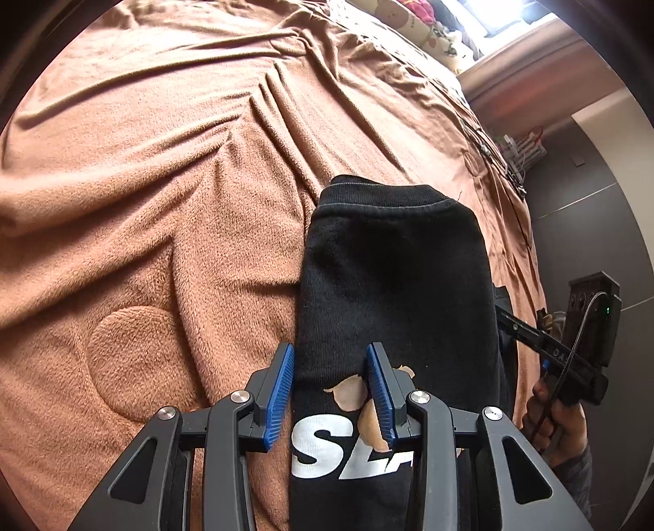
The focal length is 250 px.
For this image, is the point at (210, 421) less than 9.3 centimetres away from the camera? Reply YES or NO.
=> YES
